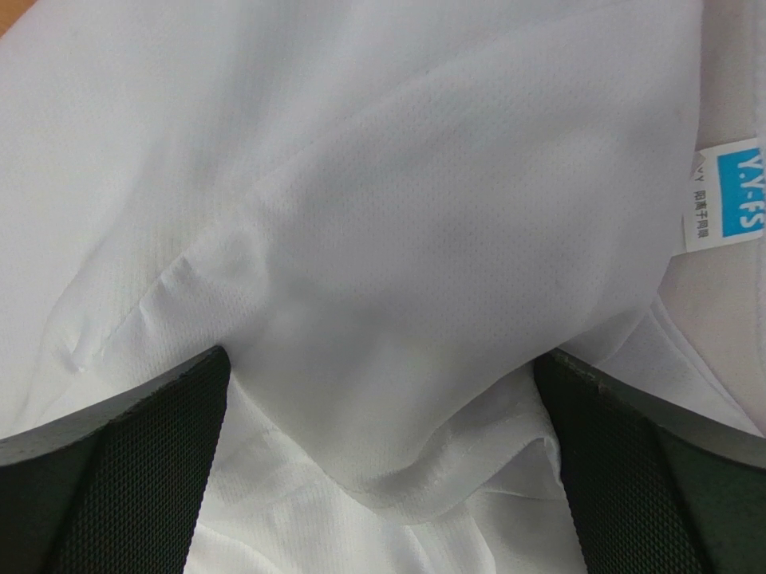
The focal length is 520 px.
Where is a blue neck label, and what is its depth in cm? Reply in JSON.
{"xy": [738, 191], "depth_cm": 12.4}
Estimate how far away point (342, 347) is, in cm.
13.5
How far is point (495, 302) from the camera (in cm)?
12.5
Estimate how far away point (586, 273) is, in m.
0.124
